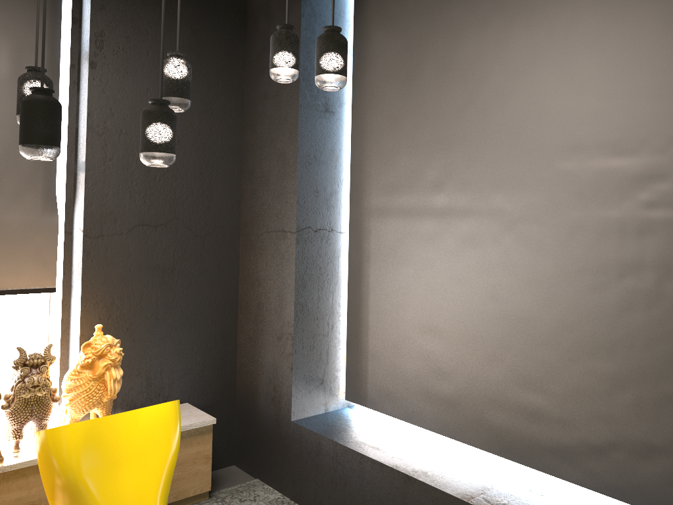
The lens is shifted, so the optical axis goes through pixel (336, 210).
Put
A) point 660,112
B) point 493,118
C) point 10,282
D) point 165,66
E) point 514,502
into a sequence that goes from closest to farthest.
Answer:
point 165,66
point 660,112
point 514,502
point 493,118
point 10,282

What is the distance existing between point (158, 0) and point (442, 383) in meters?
3.03

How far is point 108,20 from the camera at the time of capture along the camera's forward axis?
3.65m

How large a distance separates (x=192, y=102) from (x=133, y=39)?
55 cm

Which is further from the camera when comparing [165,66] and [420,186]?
[420,186]

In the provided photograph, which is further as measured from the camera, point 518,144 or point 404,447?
point 404,447

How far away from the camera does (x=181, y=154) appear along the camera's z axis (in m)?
3.97

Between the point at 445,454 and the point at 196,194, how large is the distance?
7.55 ft

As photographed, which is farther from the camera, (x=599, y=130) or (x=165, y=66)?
(x=599, y=130)

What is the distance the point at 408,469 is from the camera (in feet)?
9.94

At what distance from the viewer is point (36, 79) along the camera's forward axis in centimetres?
218

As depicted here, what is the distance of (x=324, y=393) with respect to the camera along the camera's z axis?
390 cm

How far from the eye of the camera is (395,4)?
3.74 metres

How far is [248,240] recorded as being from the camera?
418cm

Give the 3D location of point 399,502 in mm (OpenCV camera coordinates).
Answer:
(324, 1505, 3001)

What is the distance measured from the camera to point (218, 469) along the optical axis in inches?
163

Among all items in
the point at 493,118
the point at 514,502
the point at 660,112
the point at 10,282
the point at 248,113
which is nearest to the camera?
the point at 660,112

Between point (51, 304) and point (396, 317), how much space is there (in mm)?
2267

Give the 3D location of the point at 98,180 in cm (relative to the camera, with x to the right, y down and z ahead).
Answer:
(-148, -19, 361)

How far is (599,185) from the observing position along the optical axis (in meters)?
2.70

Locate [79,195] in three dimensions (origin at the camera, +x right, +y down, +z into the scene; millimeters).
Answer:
(-1606, -92, 3628)

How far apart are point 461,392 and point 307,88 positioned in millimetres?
2101

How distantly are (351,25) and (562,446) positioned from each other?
292 centimetres
